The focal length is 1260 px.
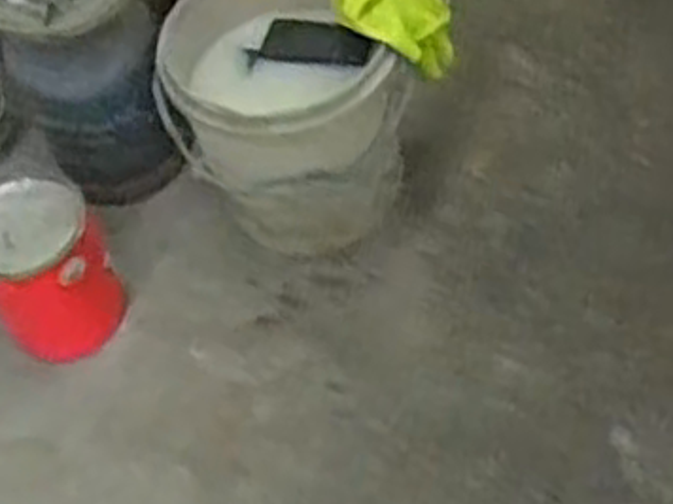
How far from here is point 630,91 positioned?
6.008ft

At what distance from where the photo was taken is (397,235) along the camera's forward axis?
1.643 metres

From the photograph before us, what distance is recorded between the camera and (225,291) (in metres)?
1.688

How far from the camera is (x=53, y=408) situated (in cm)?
161.8

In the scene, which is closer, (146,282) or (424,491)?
(424,491)

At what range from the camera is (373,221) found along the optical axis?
161.4 centimetres

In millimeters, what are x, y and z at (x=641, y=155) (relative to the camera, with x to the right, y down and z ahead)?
(430, -135, 1754)

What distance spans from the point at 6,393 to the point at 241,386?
302 mm

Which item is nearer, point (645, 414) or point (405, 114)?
point (645, 414)

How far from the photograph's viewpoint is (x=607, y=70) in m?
1.833

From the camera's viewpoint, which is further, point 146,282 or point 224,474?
point 146,282

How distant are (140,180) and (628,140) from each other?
0.682 meters

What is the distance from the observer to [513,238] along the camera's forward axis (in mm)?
1688

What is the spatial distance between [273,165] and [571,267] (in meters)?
0.427

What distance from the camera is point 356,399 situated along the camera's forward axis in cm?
155.5

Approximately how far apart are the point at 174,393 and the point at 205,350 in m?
0.071

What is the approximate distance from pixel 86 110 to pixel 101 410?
37.7cm

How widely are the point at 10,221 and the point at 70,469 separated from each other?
1.023 feet

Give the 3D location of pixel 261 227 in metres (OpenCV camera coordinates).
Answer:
(-0.094, -0.032, 1.610)

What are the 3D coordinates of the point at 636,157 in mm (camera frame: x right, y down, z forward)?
(422, -133, 1755)

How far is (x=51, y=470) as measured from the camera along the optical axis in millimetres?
1583
